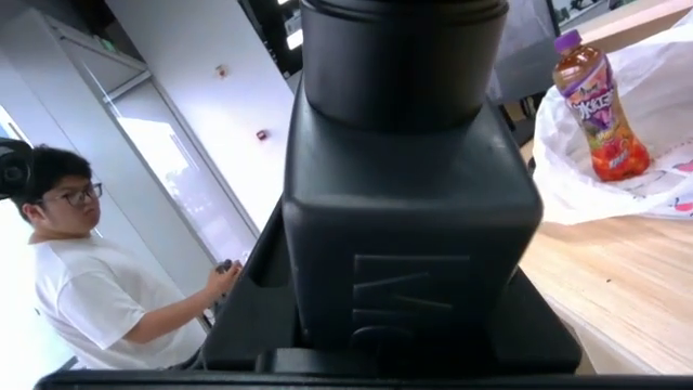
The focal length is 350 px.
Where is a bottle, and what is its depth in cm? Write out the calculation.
Position in the image: (583, 75)
Opposite edges: (565, 35), (629, 177)
Apparent size = √((629 − 565)² + (177 − 35)²) = 156 px
True size ≈ 21.1 cm
Depth = focal length × true size / apparent size = 350 × 21.1 / 156 = 47.3 cm
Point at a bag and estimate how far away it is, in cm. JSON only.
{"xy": [653, 64], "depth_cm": 47.7}
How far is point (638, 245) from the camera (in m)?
0.366
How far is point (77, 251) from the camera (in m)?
0.944
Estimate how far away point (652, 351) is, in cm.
27.1
